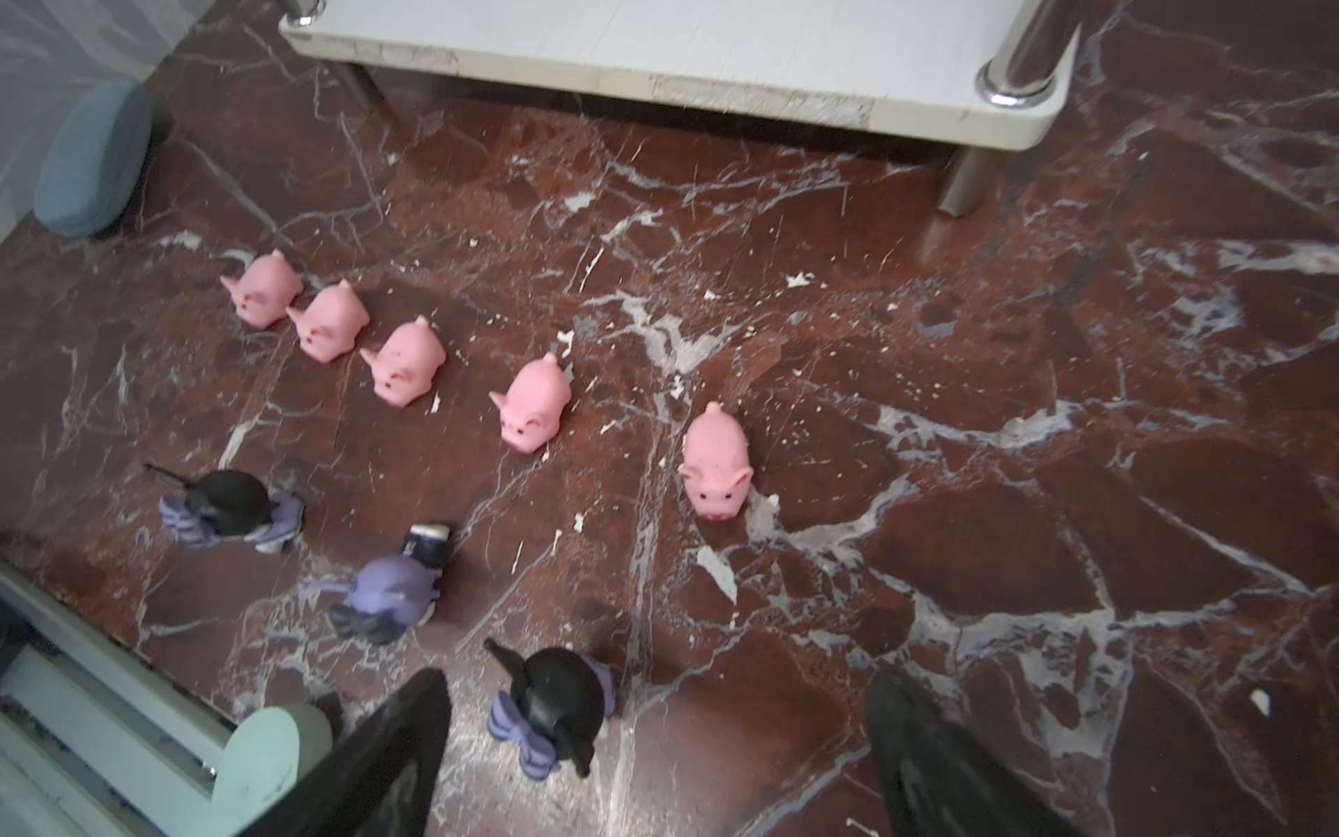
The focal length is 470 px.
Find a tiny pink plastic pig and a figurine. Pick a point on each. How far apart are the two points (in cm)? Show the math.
Tiny pink plastic pig: pixel (537, 396), depth ≈ 24.7 cm
Figurine: pixel (555, 707), depth ≈ 17.0 cm
Gap in the image plane ≈ 11.1 cm
Depth gap = 24.7 − 17.0 = 7.7 cm
Straight-line distance = √(gap in the image plane² + depth gap²) = √(11.1² + 7.7²) = 13.5 cm
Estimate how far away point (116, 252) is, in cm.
40.1
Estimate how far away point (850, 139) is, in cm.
29.8
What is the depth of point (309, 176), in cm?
38.7
